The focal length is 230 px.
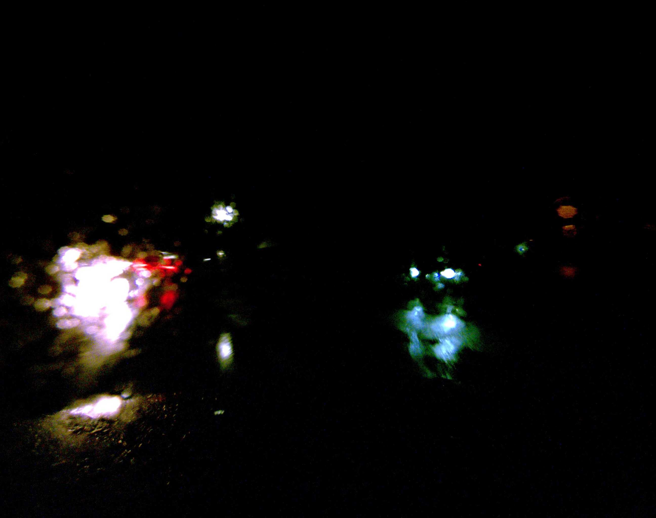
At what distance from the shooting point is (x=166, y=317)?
6799 mm

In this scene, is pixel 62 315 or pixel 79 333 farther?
pixel 62 315

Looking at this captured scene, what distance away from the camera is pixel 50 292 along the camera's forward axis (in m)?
11.9

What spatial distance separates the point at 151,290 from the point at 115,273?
6.22m

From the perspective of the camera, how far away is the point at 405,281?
1499cm

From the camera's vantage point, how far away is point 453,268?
1027cm

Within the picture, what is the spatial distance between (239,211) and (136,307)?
44456 mm

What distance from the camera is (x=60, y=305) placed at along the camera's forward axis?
8.67 metres

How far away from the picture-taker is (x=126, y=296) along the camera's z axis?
1052cm

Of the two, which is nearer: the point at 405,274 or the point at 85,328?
the point at 85,328

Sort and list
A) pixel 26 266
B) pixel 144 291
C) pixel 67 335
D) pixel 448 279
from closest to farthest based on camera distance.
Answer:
1. pixel 67 335
2. pixel 448 279
3. pixel 144 291
4. pixel 26 266

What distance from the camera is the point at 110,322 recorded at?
6.20 m

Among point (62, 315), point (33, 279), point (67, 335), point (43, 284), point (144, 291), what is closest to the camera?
point (67, 335)

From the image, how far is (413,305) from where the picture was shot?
27.1 feet

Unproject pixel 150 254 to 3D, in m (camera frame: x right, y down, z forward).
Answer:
(-27.25, -1.05, 35.09)

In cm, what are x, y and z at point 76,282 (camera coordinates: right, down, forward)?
(-1869, 154, 1702)

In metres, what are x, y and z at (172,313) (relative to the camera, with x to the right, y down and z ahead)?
(-4.95, 1.62, 7.25)

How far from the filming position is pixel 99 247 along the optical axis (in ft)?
207

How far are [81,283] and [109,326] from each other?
1615 cm

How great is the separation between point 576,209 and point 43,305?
55015 mm

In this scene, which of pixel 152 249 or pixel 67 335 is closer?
pixel 67 335

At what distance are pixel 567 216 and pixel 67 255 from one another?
87.2 m

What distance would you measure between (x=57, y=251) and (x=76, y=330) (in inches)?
2277
